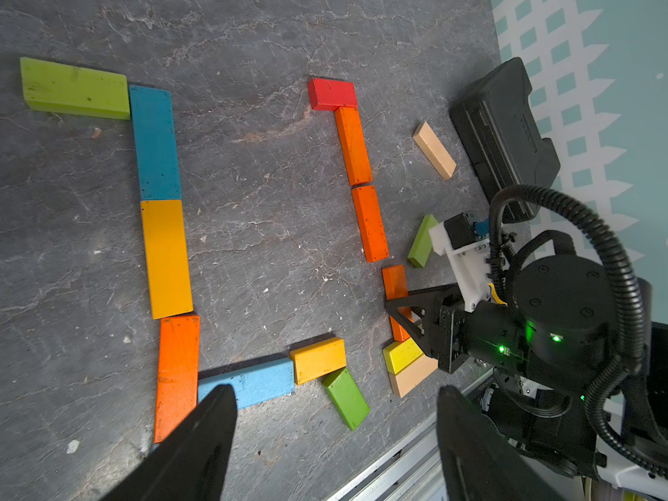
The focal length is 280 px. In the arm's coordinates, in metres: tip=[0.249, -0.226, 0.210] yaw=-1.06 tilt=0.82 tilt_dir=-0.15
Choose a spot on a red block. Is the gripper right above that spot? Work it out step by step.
Red block: pixel (331, 92)
Where the gripper would land: (218, 329)
Offset right in the image ≈ 0.111 m
Offset up in the image ≈ 0.253 m
Image right, in the arm's axes = (cos(yaw), sin(yaw)) = (cos(-1.06), sin(-1.06)) = (0.489, -0.872)
Image up, in the arm's axes = (-sin(yaw), cos(yaw)) = (0.872, 0.489)
Move = offset right × image right + offset up × image up = 0.111 × (0.489, -0.872) + 0.253 × (0.872, 0.489) = (0.275, 0.027) m
Target = tip + move = (0.249, -0.226) + (0.275, 0.027) = (0.524, -0.199) m
Distance to move = √(0.275² + 0.027²) = 0.276 m
Lined up (within 0.02 m)? 0.276 ≥ 0.02, so no
